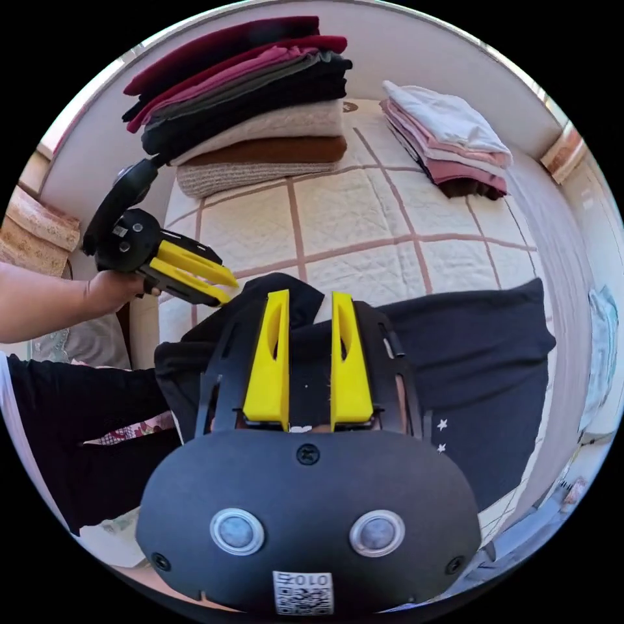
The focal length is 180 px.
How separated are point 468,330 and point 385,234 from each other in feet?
0.649

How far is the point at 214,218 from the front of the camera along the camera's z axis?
29.8 centimetres

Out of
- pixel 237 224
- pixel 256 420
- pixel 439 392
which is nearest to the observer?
pixel 256 420

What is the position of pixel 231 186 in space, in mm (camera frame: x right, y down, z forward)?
(-165, -269, 294)

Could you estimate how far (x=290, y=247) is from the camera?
0.895 ft

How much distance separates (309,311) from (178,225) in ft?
1.171

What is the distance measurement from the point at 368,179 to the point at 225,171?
272 millimetres

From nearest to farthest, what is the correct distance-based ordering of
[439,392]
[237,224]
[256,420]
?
1. [256,420]
2. [439,392]
3. [237,224]

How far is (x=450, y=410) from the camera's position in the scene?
0.674ft

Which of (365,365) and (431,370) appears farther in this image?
(431,370)

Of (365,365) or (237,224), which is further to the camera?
(237,224)

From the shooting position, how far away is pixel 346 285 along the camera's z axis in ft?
0.839

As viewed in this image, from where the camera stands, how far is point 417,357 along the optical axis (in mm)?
219

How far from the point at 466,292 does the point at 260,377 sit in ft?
1.018

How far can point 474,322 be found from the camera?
21.4cm

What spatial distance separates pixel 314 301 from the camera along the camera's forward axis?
25.0 cm

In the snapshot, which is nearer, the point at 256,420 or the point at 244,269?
the point at 256,420

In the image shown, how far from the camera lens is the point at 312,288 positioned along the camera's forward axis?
253mm

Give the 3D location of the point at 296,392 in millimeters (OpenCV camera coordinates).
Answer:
(-22, 98, 226)

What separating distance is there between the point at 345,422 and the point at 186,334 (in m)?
0.283

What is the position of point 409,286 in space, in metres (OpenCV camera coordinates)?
(0.142, -0.045, 0.243)

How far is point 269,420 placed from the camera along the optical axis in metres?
0.060

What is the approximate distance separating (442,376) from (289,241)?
0.308 m
